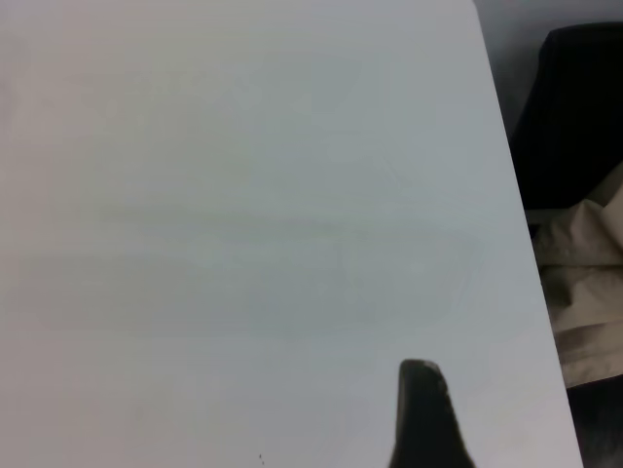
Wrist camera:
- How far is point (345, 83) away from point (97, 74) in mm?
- ~239 mm
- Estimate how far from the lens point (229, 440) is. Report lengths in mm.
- 412 mm, roughly.
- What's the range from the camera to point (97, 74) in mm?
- 565 mm from the camera.
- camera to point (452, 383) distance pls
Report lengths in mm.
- About 452 mm.
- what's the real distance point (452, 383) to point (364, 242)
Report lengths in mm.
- They're about 135 mm apart.
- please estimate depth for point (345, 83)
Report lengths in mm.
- I'd say 599 mm.
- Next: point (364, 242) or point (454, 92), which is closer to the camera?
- The nearer one is point (364, 242).
